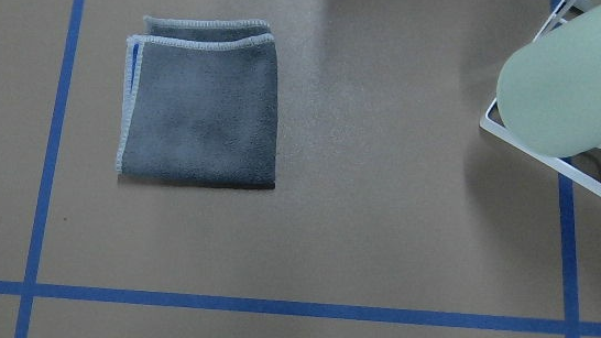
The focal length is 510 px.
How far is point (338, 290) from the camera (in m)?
0.375
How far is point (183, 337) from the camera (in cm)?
37.7
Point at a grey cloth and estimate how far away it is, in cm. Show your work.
Position in the image: (200, 97)
Endpoints: (125, 98), (276, 104)
Size in the image = sqrt((276 - 125)^2 + (104 - 98)^2) = 151 px
Real size: about 12.6 cm
Depth = focal length * real size / size in the image = 510 * 12.6 / 151 = 42.6 cm
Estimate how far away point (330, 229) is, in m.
0.384
